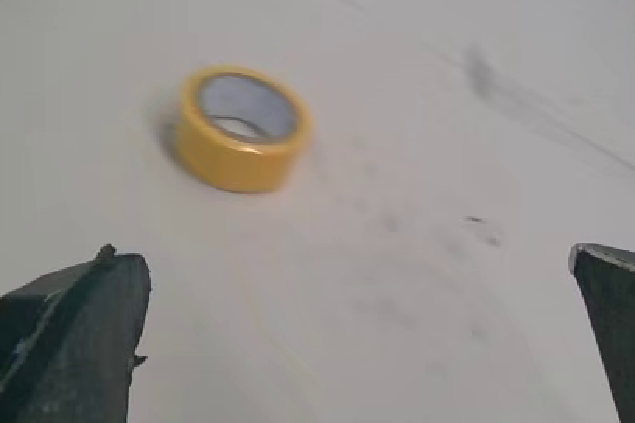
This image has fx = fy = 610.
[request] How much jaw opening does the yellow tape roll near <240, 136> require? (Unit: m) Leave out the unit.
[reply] 0.039
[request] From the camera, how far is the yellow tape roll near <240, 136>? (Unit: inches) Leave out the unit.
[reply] 7.7
